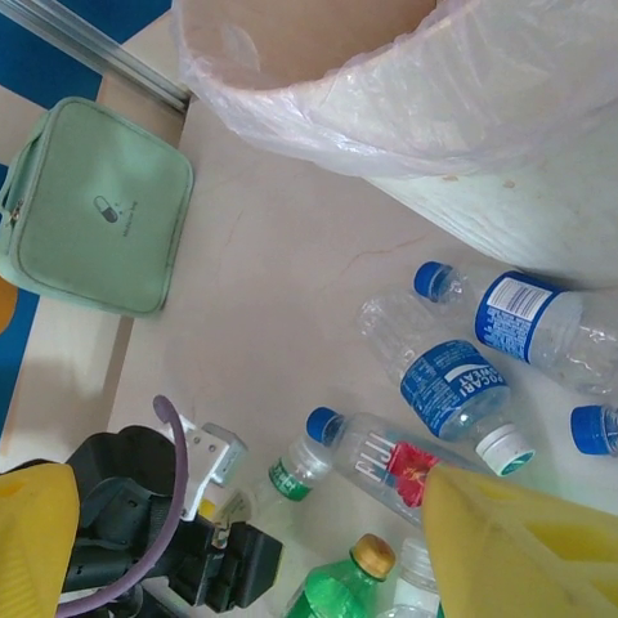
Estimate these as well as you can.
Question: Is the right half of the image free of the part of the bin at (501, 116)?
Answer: No.

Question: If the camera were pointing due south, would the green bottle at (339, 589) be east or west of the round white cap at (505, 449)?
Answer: East.

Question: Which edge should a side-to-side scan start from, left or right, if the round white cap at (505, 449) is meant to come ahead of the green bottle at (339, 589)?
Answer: Right.

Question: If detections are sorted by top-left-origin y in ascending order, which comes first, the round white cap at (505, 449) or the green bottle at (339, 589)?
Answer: The round white cap.

